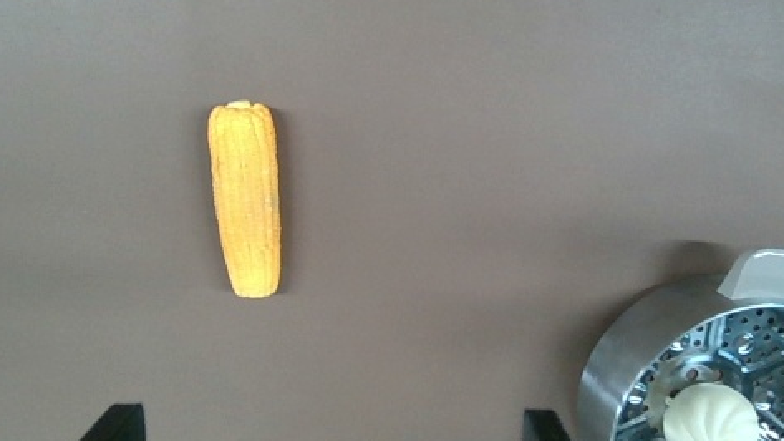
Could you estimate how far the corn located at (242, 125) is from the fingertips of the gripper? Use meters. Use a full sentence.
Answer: Measured at the fingertips, my distance to the corn is 0.345 meters.
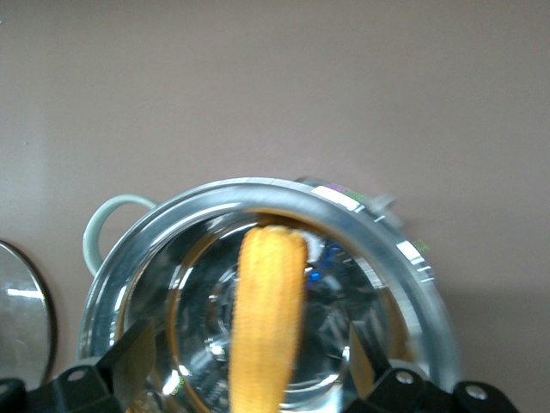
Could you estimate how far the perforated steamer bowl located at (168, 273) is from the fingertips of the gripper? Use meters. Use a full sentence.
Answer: Measured at the fingertips, my distance to the perforated steamer bowl is 0.113 meters.
